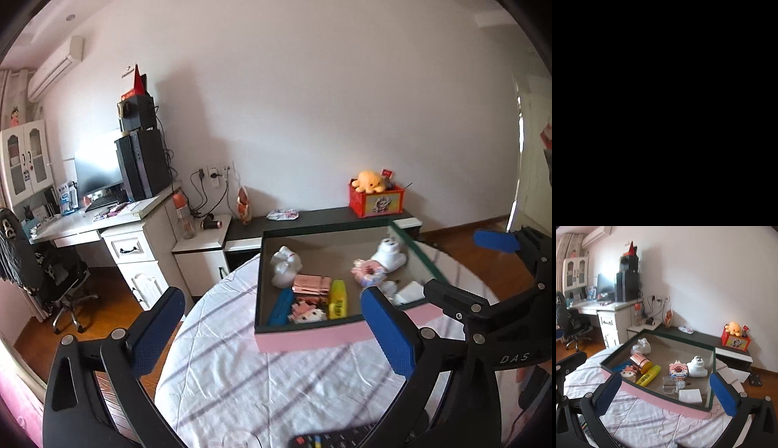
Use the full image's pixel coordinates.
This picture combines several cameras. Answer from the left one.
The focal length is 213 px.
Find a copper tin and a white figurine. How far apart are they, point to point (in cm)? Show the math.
Copper tin: pixel (311, 284), depth ≈ 29.0 cm
White figurine: pixel (285, 267), depth ≈ 32.7 cm
Offset in the image plane ≈ 3.9 cm
Depth offset = 32.7 − 29.0 = 3.7 cm
Total distance = √(offset in the image plane² + depth offset²) = √(3.9² + 3.7²) = 5.4 cm
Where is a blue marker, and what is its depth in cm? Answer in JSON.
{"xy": [280, 307], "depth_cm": 29.3}
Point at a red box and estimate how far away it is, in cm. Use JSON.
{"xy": [376, 203], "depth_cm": 117.5}
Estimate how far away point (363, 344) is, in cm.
23.1
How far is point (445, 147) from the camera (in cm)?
120.3
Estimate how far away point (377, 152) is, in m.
1.248
